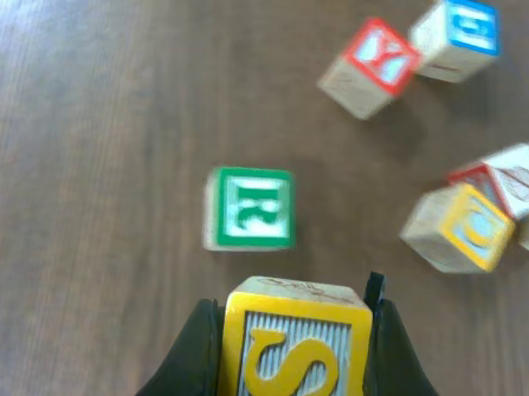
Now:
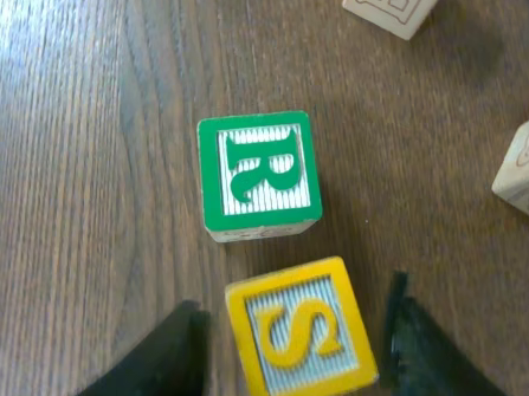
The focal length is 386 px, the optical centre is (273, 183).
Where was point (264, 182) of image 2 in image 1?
[255, 216]
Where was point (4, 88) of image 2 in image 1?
[54, 104]
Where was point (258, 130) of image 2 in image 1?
[257, 180]
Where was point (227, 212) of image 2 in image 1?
[229, 233]
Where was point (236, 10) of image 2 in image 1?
[242, 75]
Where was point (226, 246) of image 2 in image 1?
[215, 253]
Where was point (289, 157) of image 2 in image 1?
[276, 202]
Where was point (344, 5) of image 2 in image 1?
[321, 86]
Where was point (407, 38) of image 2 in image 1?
[362, 119]
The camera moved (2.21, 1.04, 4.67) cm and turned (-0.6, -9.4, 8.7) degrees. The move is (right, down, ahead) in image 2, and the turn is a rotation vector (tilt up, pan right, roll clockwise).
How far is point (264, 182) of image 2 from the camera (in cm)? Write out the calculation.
In image 1: (255, 216)
Lens distortion: small
Without the rotation = (255, 216) rotated by (0.6, 9.4, -8.7) degrees = (323, 210)
Disparity in x = 323 - 264 = 59 px
Pixels from centre = 323 - 273 = 50 px
Depth = (focal length * move right - pixels from centre * move ahead) / disparity = (386 * 2.21 - 50 * 4.67) / 59 = (853.06 - 233.5) / 59 = 619.56 / 59 = 10.5 cm
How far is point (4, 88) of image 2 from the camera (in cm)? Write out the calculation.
In image 1: (54, 104)
Lens distortion: small
Without the rotation = (54, 104) rotated by (0.6, 9.4, -8.7) degrees = (122, 133)
Disparity in x = 122 - 4 = 118 px
Pixels from centre = 122 - 273 = -151 px
Depth = (focal length * move right - pixels from centre * move ahead) / disparity = (386 * 2.21 - (-151) * 4.67) / 118 = (853.06 - (-705.17)) / 118 = 1558.23 / 118 = 13.2 cm
